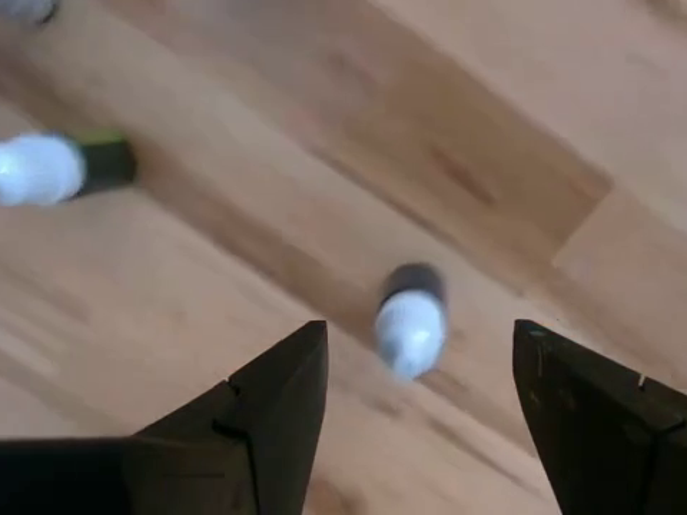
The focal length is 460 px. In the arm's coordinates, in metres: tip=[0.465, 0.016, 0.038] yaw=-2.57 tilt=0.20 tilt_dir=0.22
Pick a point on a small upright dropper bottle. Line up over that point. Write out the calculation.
Small upright dropper bottle: at (408, 318)
Going straight down, the gripper lands at: (426, 336)
Gap right in the picture ≈ -0.004 m
Gap up in the picture ≈ 0.004 m
Picture right, in the arm's axes = (cos(yaw), sin(yaw)) = (cos(-2.57), sin(-2.57)) = (-0.841, -0.541)
Picture up, in the arm's axes = (-sin(yaw), cos(yaw)) = (0.541, -0.841)
Move = gap right × picture right + gap up × picture up = -0.004 × (-0.841, -0.541) + 0.004 × (0.541, -0.841) = (0.006, -0.001) m
Target = tip + move = (0.465, 0.016) + (0.006, -0.001) = (0.471, 0.015) m
Distance to move = √(0.006² + (-0.001)²) = 0.006 m
Lined up to begin with (within 0.02 m)? 0.006 < 0.02, so yes
